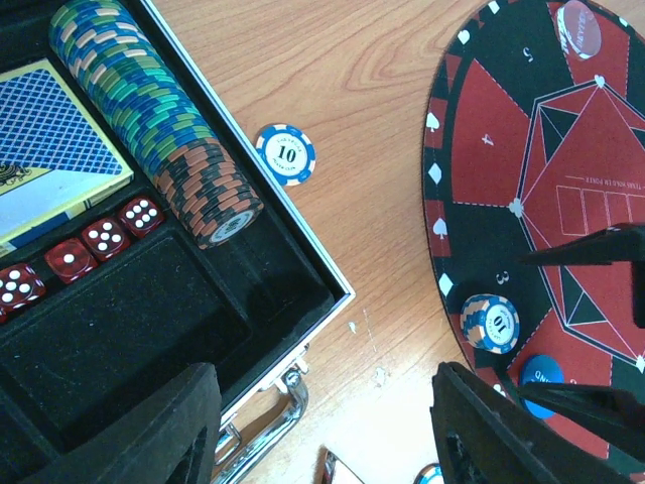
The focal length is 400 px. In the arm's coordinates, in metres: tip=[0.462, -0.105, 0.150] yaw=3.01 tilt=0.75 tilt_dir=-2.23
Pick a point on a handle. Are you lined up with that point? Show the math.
Handle: pixel (243, 458)
Where the gripper would land, going straight down: (226, 352)
Gap right in the picture ≈ 0.013 m
Gap up in the picture ≈ -0.056 m
Picture right, in the arm's axes = (cos(yaw), sin(yaw)) = (cos(3.01), sin(3.01)) = (-0.991, 0.131)
Picture up, in the arm's axes = (-sin(yaw), cos(yaw)) = (-0.131, -0.991)
Move = gap right * picture right + gap up * picture up = 0.013 * (-0.991, 0.131) + (-0.056) * (-0.131, -0.991) = (-0.006, 0.057) m
New position = tip + move = (0.462, -0.105) + (-0.006, 0.057) = (0.456, -0.048) m
Length of the move = sqrt((-0.006)^2 + 0.057^2) = 0.057 m
Lined up (within 0.02 m)? 0.057 >= 0.02, so no
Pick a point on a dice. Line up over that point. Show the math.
Dice: pixel (71, 261)
Where the gripper would land, going straight down: (226, 352)
Gap right in the picture ≈ -0.073 m
Gap up in the picture ≈ 0.043 m
Picture right, in the arm's axes = (cos(yaw), sin(yaw)) = (cos(3.01), sin(3.01)) = (-0.991, 0.131)
Picture up, in the arm's axes = (-sin(yaw), cos(yaw)) = (-0.131, -0.991)
Move = gap right * picture right + gap up * picture up = -0.073 * (-0.991, 0.131) + 0.043 * (-0.131, -0.991) = (0.067, -0.052) m
New position = tip + move = (0.462, -0.105) + (0.067, -0.052) = (0.529, -0.157) m
Length of the move = sqrt(0.067^2 + (-0.052)^2) = 0.085 m
Lined up to begin with (within 0.02 m)? 0.085 >= 0.02, so no
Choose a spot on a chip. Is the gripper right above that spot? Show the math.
Chip: pixel (285, 148)
Where the gripper would land, going straight down: (226, 352)
Gap right in the picture ≈ 0.034 m
Gap up in the picture ≈ 0.124 m
Picture right, in the arm's axes = (cos(yaw), sin(yaw)) = (cos(3.01), sin(3.01)) = (-0.991, 0.131)
Picture up, in the arm's axes = (-sin(yaw), cos(yaw)) = (-0.131, -0.991)
Move = gap right * picture right + gap up * picture up = 0.034 * (-0.991, 0.131) + 0.124 * (-0.131, -0.991) = (-0.050, -0.118) m
New position = tip + move = (0.462, -0.105) + (-0.050, -0.118) = (0.412, -0.223) m
Length of the move = sqrt((-0.050)^2 + (-0.118)^2) = 0.128 m
Lined up (within 0.02 m)? 0.128 >= 0.02, so no
